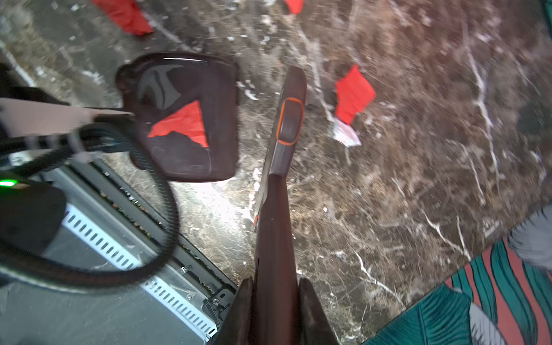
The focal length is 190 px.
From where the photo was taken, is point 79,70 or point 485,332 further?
point 485,332

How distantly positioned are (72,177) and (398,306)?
0.685m

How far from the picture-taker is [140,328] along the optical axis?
390 mm

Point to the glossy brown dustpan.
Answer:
[191,161]

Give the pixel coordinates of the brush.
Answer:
(288,122)

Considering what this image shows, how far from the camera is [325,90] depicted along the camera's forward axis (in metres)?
0.322

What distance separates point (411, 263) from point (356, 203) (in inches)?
7.60

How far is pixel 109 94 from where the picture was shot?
295 millimetres

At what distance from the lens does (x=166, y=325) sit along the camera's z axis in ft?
1.294

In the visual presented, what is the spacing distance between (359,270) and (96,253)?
507mm

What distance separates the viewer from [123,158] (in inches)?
12.50

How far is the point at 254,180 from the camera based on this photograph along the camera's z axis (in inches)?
13.61

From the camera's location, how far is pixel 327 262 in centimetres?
39.9

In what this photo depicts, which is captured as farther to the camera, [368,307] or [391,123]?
[368,307]

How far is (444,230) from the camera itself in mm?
406

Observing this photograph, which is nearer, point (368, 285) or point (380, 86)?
point (380, 86)

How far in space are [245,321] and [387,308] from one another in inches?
20.27

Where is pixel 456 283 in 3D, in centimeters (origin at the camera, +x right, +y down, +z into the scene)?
(45.3, 24.1, 47.7)

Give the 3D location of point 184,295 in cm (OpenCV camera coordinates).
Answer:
(-17.7, 21.6, 38.3)
